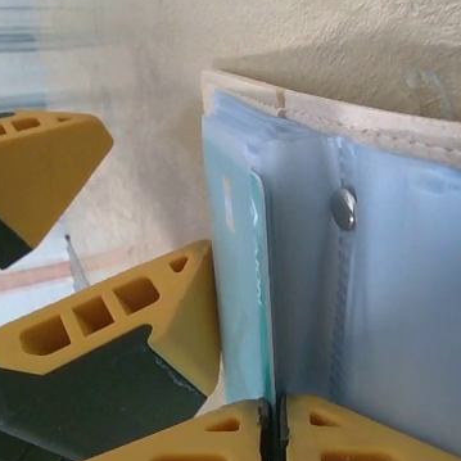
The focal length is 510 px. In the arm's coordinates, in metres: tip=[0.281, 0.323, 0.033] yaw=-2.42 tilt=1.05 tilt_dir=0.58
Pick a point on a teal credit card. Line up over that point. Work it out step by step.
Teal credit card: at (251, 279)
Spot straight below the gripper: (353, 390)
Offset right in the picture ≈ -0.017 m
Offset up in the picture ≈ 0.022 m
Picture right, in the arm's axes = (cos(yaw), sin(yaw)) = (cos(-2.42), sin(-2.42)) = (-0.751, -0.661)
Picture up, in the arm's axes = (-sin(yaw), cos(yaw)) = (0.661, -0.751)
Move = offset right × picture right + offset up × picture up = -0.017 × (-0.751, -0.661) + 0.022 × (0.661, -0.751) = (0.027, -0.005) m
New position = tip + move = (0.281, 0.323) + (0.027, -0.005) = (0.308, 0.318) m
Distance to move = √(0.027² + (-0.005)²) = 0.027 m
Lined up before moving (within 0.02 m)? 0.027 ≥ 0.02, so no
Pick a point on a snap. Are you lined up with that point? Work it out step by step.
Snap: at (344, 208)
Spot straight below the gripper: (353, 390)
Offset right in the picture ≈ -0.005 m
Offset up in the picture ≈ 0.037 m
Picture right, in the arm's axes = (cos(yaw), sin(yaw)) = (cos(-2.42), sin(-2.42)) = (-0.751, -0.661)
Picture up, in the arm's axes = (-sin(yaw), cos(yaw)) = (0.661, -0.751)
Move = offset right × picture right + offset up × picture up = -0.005 × (-0.751, -0.661) + 0.037 × (0.661, -0.751) = (0.028, -0.024) m
New position = tip + move = (0.281, 0.323) + (0.028, -0.024) = (0.309, 0.299) m
Distance to move = √(0.028² + (-0.024)²) = 0.037 m
Lined up (within 0.02 m)? 0.037 ≥ 0.02, so no
